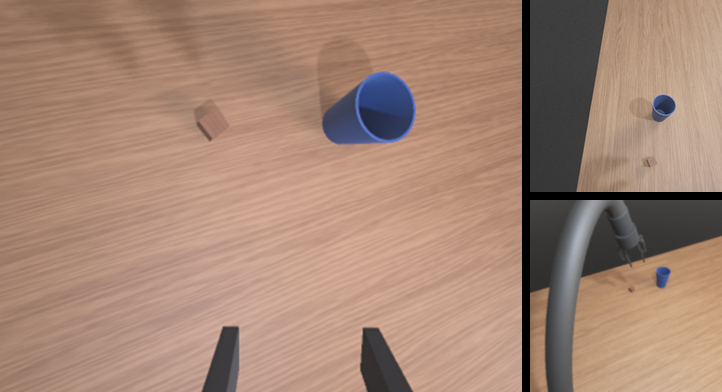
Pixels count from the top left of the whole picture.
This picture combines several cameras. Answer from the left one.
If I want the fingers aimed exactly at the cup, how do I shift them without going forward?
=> right 12.1cm, up 9.7cm
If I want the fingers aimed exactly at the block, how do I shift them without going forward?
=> left 8.3cm, up 8.0cm
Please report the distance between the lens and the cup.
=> 44.0cm
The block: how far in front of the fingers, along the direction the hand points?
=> 27.7cm
